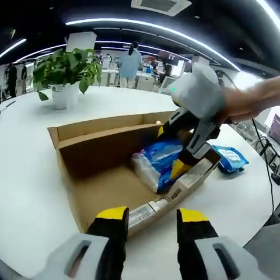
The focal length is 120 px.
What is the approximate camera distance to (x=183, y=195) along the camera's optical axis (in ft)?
0.63

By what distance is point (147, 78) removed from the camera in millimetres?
2783

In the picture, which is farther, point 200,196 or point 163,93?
point 163,93

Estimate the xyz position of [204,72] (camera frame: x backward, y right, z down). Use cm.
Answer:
(-12.8, 8.1, -9.3)

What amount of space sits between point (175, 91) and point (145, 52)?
6279 mm

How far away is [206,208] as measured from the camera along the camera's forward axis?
21.0 centimetres

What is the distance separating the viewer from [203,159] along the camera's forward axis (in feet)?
0.83

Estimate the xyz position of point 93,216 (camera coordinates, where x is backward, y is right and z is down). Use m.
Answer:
(-0.168, -0.082, 0.125)

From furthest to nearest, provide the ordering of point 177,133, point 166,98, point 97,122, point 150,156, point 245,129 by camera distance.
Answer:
point 245,129
point 166,98
point 97,122
point 177,133
point 150,156

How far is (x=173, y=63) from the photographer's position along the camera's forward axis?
2.68 metres

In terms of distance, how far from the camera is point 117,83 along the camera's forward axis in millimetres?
2813

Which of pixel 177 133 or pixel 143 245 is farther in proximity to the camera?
pixel 177 133

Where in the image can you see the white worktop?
(7, 169)

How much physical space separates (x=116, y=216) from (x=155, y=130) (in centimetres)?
22.8

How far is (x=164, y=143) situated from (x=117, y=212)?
211 mm

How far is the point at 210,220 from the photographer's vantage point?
18.4 centimetres

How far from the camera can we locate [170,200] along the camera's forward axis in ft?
0.65

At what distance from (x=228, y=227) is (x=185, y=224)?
0.739 ft
